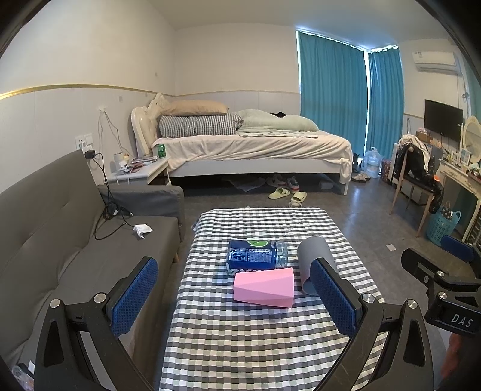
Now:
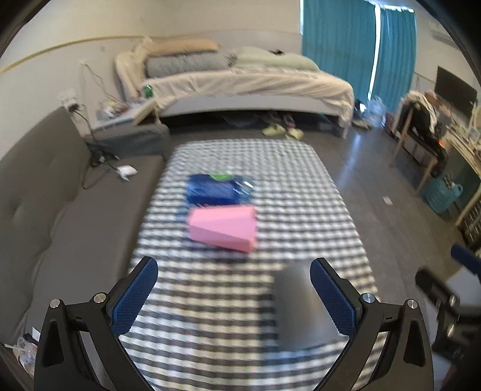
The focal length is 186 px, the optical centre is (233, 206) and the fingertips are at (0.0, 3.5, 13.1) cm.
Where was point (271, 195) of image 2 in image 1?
[297, 257]
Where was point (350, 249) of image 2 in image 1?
[368, 294]
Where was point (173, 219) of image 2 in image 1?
[212, 281]
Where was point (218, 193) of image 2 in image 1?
[258, 258]
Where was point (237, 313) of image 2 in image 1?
[284, 359]
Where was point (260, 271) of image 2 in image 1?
[299, 323]
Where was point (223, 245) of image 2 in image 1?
[266, 303]
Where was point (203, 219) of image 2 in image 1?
[246, 281]
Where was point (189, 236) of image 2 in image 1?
[231, 297]
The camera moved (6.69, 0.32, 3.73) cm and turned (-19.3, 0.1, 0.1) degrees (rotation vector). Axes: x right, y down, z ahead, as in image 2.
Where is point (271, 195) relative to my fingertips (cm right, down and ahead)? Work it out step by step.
Same point in image 1: (297, 257)
Lens distortion: too large to triangulate
Estimated depth: about 35.9 cm
Right of the camera = (x - centre x) * depth / focal length = (271 - 233) * 35.9 / 186 = 7.3 cm
Down from the camera = (y - centre y) * depth / focal length = (195 - 206) * 35.9 / 186 = -2.1 cm
Offset = (right, down, depth) - fingertips = (7.3, -2.1, 35.9) - (0.0, 3.5, 13.1) = (7.3, -5.6, 22.8) cm
Between the fingers? no
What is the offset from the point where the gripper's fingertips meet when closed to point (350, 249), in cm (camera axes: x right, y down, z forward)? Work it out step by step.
Same point in image 1: (368, 294)
Lens distortion: too large to triangulate
Estimated depth: about 26.7 cm
Right of the camera: about 20.0 cm
Down from the camera: about 7.5 cm
Offset = (right, down, depth) - fingertips = (20.0, 7.5, 26.7) - (0.0, 3.5, 13.1) = (20.0, 4.0, 13.6) cm
Between the fingers? no
